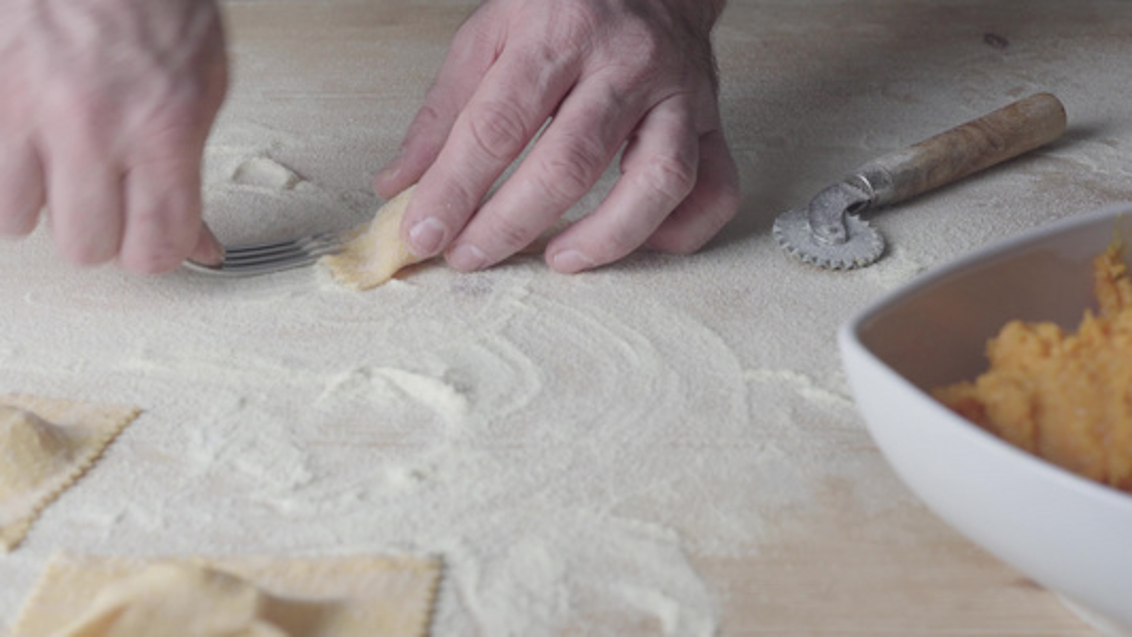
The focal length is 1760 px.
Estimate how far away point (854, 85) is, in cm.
79.7
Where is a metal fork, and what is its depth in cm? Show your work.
Pixel: (272, 255)
Edge pixels: (185, 266), (340, 243)
Size in the image = sqrt((340 - 185)^2 + (266 - 243)^2) = 157 px
True size ≈ 5.6 cm
Depth = focal length * true size / size in the image = 1760 * 5.6 / 157 = 62.8 cm
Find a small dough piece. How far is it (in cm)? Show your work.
Pixel: (374, 249)
Edge pixels: (342, 283), (413, 187)
Size in the image = sqrt((413 - 342)^2 + (283 - 187)^2) = 119 px
True size ≈ 4.2 cm
Depth = focal length * true size / size in the image = 1760 * 4.2 / 119 = 62.1 cm
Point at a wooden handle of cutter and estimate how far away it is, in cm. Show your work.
Pixel: (965, 149)
Edge pixels: (871, 187), (1065, 109)
Size in the image = sqrt((1065 - 871)^2 + (187 - 109)^2) = 209 px
True size ≈ 8.1 cm
Depth = focal length * true size / size in the image = 1760 * 8.1 / 209 = 68.2 cm
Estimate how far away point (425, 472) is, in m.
0.530
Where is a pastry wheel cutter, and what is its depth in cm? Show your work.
Pixel: (912, 179)
Edge pixels: (782, 247), (1060, 102)
Size in the image = sqrt((1060 - 782)^2 + (247 - 102)^2) = 314 px
True size ≈ 11.9 cm
Depth = focal length * true size / size in the image = 1760 * 11.9 / 314 = 66.7 cm
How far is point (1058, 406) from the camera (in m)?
0.474
